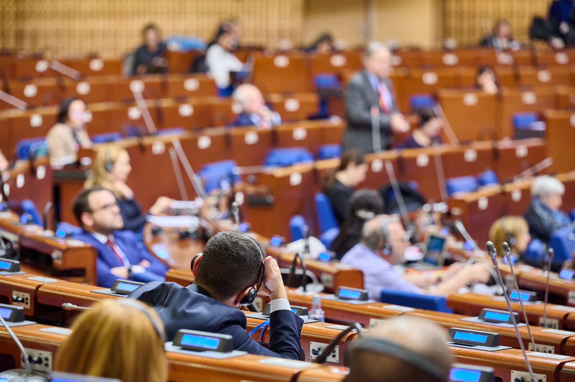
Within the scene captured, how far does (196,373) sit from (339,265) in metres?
3.23

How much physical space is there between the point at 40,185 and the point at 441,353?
7117mm

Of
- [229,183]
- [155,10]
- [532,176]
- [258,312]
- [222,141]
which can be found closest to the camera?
[258,312]

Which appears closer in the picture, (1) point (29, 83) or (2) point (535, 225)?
(2) point (535, 225)

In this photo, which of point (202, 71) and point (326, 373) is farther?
point (202, 71)

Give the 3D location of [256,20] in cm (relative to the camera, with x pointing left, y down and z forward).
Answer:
(51, -278, 2330)

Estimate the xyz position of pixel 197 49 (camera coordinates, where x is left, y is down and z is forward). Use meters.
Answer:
(1.14, -1.79, 18.02)

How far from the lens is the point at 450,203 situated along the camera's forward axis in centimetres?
1045

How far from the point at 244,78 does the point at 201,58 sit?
2.26 ft

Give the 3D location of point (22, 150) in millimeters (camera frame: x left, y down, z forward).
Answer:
(1951, -302, 10492)

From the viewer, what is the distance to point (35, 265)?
20.9 ft

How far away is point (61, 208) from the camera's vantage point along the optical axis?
30.5 feet

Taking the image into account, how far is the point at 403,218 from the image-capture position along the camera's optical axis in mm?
10453

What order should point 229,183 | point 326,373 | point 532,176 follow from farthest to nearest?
1. point 532,176
2. point 229,183
3. point 326,373

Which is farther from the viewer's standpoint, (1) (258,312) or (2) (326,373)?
(1) (258,312)

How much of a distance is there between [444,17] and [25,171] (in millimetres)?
17275

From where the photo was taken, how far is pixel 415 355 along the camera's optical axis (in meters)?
2.16

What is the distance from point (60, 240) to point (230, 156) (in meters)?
5.65

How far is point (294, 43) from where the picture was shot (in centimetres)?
2377

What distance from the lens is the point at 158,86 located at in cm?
1479

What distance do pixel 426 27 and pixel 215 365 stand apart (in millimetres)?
22402

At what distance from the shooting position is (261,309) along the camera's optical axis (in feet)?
17.1

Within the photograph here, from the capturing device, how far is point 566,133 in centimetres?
1482
